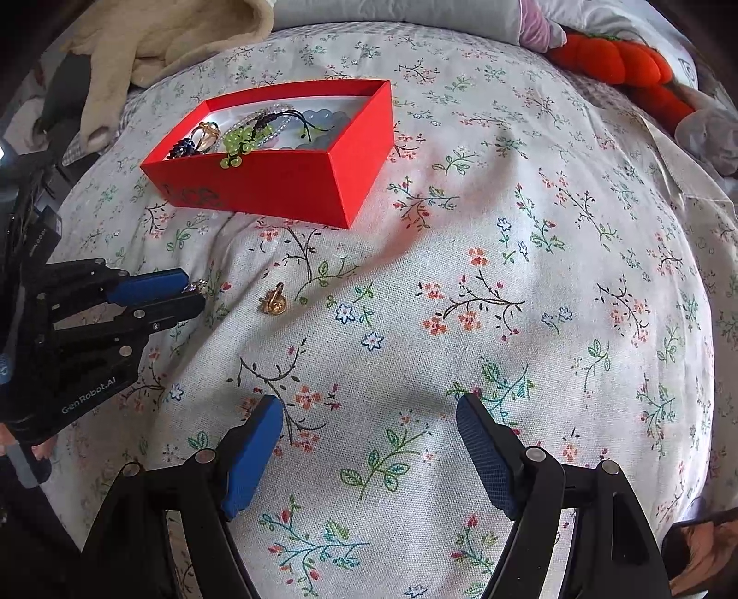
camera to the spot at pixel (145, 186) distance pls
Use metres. 0.21 m
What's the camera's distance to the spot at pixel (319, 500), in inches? 4 in
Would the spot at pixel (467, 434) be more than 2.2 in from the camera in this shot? Yes
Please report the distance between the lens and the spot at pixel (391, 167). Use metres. 0.18 m
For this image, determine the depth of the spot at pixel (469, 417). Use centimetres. 10 cm
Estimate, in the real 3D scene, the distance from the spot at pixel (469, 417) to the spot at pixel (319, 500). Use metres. 0.07 m
